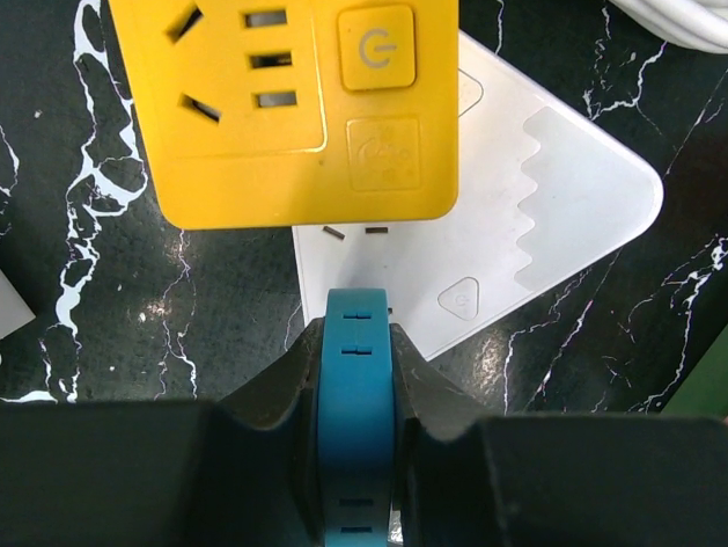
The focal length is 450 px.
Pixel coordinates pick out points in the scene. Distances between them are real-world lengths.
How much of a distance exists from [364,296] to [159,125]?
0.223ft

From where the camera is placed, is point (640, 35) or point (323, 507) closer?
point (323, 507)

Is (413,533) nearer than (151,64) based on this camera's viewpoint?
Yes

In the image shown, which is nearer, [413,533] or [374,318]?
[413,533]

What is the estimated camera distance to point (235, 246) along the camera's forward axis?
7.27 inches

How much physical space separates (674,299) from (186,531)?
22.6 cm

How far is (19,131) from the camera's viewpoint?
0.168 meters

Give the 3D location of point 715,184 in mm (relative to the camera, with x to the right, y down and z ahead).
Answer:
(146, -37, 185)

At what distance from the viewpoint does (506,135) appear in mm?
163

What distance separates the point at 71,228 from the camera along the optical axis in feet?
0.589

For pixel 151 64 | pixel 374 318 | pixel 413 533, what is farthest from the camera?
pixel 374 318

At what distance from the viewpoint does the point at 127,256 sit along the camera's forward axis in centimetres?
18.4

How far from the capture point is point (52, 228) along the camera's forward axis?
179 millimetres

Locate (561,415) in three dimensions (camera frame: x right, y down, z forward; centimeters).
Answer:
(1.5, 1.1, 3.4)

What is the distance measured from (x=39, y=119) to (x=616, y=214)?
22.3 centimetres

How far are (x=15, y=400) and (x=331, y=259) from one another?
0.522ft

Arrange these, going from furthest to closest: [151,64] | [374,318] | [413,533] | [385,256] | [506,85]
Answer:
[385,256], [506,85], [374,318], [151,64], [413,533]

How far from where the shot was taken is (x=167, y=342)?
0.196 meters

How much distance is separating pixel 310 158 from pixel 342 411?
58mm

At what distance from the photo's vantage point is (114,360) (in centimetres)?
19.8

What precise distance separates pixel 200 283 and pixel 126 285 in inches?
1.21

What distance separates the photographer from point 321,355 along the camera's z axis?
0.364 feet

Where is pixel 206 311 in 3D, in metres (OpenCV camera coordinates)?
(-0.067, 0.016, 0.193)
